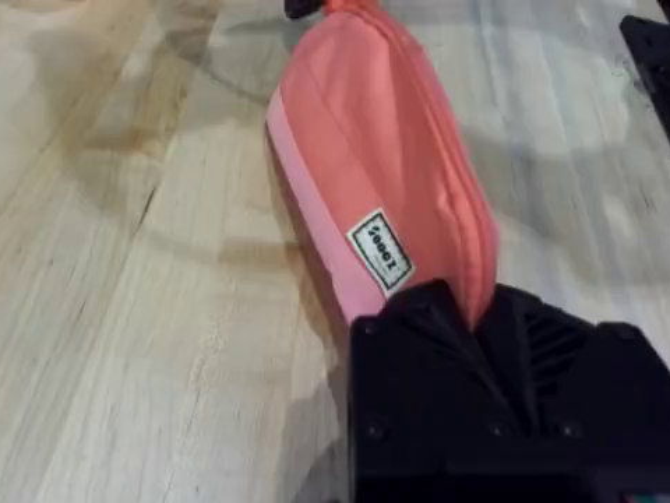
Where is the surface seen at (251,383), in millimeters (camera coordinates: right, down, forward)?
(-39, 62, 240)

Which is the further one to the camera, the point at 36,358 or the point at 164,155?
the point at 164,155

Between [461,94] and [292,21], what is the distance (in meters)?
0.147

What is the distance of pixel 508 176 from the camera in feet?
1.177

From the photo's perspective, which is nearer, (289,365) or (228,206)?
(289,365)

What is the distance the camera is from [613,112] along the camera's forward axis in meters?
0.432

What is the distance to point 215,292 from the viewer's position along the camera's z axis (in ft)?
0.861

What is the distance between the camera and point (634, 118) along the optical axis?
0.434m

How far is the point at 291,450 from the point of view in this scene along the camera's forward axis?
0.226 m

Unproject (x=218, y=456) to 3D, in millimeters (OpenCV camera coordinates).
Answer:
(-50, 88, 219)

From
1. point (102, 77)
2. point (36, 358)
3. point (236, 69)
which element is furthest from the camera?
point (236, 69)

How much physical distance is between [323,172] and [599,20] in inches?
17.57

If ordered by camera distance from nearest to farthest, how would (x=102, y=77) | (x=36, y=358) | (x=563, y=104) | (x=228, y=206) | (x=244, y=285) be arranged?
(x=36, y=358) → (x=244, y=285) → (x=228, y=206) → (x=102, y=77) → (x=563, y=104)

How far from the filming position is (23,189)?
10.80 inches

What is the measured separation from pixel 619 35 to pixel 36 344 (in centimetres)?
56.9

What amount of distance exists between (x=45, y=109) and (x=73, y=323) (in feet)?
0.484

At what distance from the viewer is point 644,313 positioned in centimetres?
31.2

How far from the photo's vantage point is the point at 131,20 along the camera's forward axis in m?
0.372

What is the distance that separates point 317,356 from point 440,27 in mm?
336

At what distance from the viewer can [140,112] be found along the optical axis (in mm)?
323

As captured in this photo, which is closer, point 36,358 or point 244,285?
point 36,358

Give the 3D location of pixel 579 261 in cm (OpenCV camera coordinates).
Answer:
(15.8, 0.7, 32.6)

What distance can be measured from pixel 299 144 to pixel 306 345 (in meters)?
0.100
